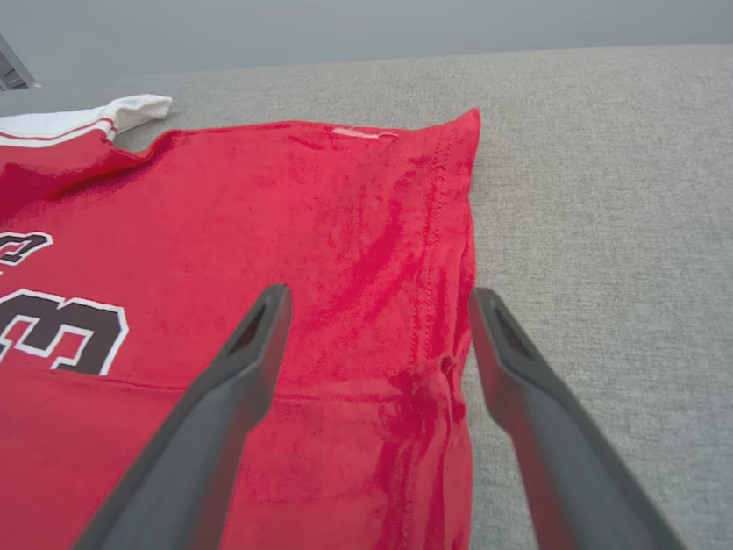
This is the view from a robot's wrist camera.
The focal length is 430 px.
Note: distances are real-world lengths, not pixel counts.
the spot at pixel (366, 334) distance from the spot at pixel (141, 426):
0.090 meters.
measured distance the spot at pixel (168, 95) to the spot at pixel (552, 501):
0.374 meters.
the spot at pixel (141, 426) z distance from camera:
0.160 meters.
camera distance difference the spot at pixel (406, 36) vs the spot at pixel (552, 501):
0.441 meters.
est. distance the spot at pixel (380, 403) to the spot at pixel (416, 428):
0.015 meters.
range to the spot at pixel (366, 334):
0.169 meters.
